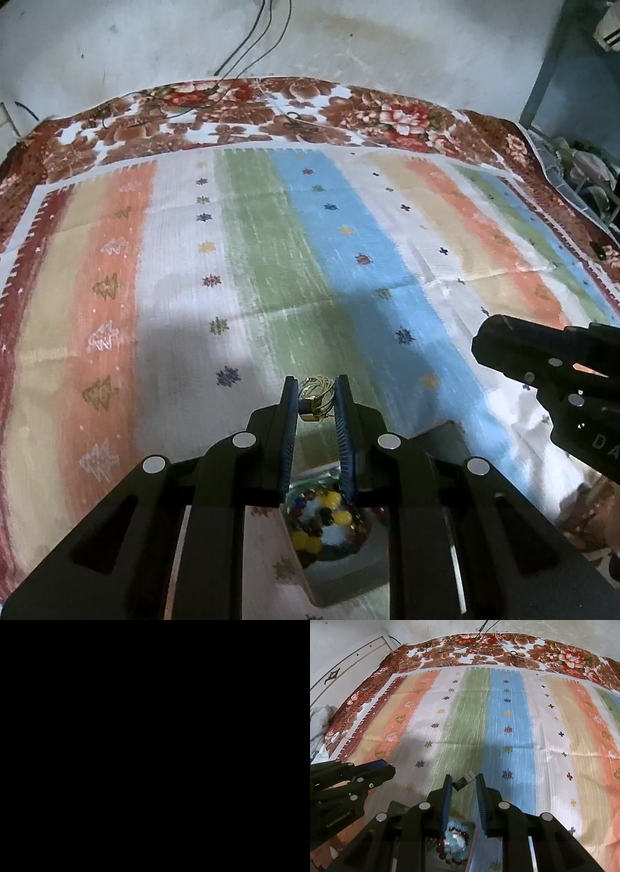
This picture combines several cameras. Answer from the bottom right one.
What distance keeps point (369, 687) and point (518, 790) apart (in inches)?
33.95

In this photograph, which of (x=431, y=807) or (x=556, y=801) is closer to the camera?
(x=431, y=807)

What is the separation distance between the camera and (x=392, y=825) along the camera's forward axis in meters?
0.065

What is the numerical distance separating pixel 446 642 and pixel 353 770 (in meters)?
0.982

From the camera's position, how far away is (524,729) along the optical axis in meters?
0.332

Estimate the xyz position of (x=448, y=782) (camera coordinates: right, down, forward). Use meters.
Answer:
(-0.013, 0.029, 0.111)

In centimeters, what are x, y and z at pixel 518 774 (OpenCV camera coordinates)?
(10.9, 5.7, 27.0)

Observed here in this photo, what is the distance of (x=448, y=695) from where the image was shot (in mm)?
456

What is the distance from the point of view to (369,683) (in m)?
0.663

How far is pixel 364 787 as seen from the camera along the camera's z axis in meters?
0.105

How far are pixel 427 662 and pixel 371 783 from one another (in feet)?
2.490

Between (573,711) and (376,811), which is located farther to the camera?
(573,711)

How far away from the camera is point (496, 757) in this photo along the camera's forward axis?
29.9 cm

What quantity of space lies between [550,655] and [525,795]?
76.7cm

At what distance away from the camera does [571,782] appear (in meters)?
0.233

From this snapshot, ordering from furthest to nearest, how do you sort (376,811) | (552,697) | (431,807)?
(552,697) → (376,811) → (431,807)

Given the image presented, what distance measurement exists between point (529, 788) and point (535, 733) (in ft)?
0.472

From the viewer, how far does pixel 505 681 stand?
1.548ft

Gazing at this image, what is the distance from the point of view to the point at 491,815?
74mm

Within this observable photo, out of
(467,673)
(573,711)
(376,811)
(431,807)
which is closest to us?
(431,807)

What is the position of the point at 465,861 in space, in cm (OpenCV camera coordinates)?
(0.1, 19.2, 17.9)

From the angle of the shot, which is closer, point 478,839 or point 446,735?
point 478,839

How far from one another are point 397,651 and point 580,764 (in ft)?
4.069
